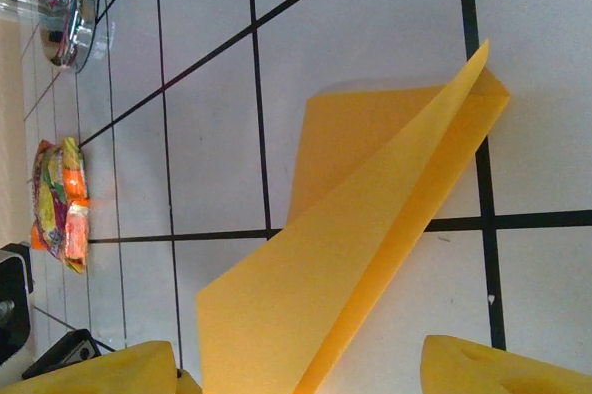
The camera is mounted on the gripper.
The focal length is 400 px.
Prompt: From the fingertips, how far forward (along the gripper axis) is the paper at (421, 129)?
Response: Around 3.9 centimetres forward.

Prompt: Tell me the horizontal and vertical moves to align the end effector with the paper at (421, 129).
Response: About 3.5 centimetres to the right and 4.5 centimetres up.

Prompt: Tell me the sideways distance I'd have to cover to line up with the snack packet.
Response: It's 22.1 centimetres to the left.

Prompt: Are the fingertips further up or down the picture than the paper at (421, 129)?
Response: The fingertips are further down in the picture.

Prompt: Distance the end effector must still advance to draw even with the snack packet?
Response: Roughly 27.9 centimetres ahead of the tips.

